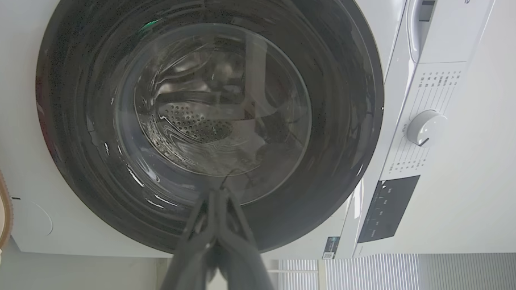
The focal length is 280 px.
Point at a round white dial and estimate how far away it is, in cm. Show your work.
Location: (425, 127)
Opposite edges: (417, 145), (435, 110)
Size in the image = √((435 - 417)² + (145 - 110)²) = 39 px
Actual size ≈ 5.7 cm
Depth = focal length × actual size / size in the image = 280 × 5.7 / 39 = 40.9 cm
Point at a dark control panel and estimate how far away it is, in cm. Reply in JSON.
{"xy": [387, 207], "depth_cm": 51.9}
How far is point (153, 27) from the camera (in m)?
0.357
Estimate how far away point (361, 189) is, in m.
0.495
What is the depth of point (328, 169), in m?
0.436
